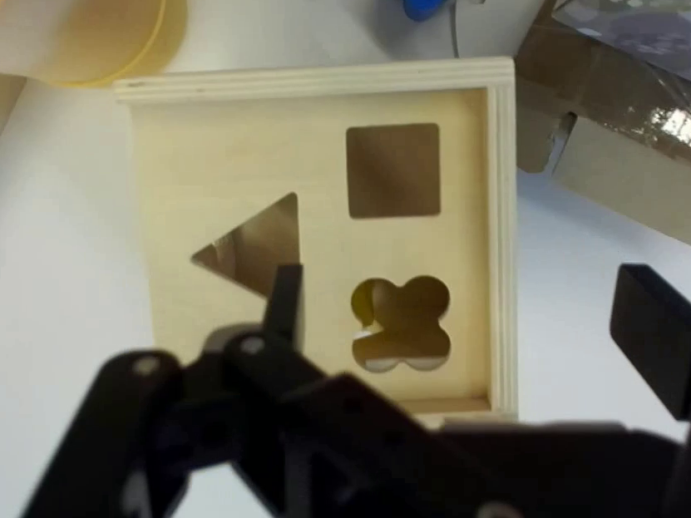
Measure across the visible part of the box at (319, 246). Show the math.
True size: about 13.6 cm
Endpoints: (146, 255), (513, 236)
Size in the image = sqrt((513 - 146)^2 + (255 - 236)^2) = 367 px
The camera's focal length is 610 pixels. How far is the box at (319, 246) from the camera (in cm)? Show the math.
Distance from the camera = focal length * true size / size in the image = 610 * 13.6 / 367 = 22.6 cm
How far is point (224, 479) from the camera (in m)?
0.380
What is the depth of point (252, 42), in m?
0.343
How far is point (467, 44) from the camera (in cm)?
34.2
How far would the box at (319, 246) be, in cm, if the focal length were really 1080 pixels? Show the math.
Distance from the camera = focal length * true size / size in the image = 1080 * 13.6 / 367 = 40.0 cm
